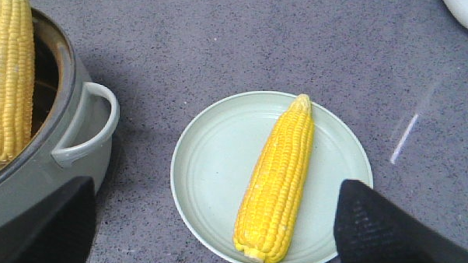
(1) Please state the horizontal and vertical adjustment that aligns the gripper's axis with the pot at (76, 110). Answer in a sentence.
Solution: Move 4.5 in left and 1.6 in down.
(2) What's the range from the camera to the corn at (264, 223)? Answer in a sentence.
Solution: Its depth is about 12.9 in.
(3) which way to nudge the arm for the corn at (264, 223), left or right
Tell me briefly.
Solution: Right.
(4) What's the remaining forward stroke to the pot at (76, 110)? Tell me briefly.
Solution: 7.4 in.
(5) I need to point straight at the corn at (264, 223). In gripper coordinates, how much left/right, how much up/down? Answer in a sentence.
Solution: Go 1.4 in right and 5.4 in down.
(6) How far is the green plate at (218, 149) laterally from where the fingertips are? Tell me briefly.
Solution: Close to 0.1 in left.
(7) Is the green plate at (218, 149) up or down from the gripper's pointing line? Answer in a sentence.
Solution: Move the gripper down.
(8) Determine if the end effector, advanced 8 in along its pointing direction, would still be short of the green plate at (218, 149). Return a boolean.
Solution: true
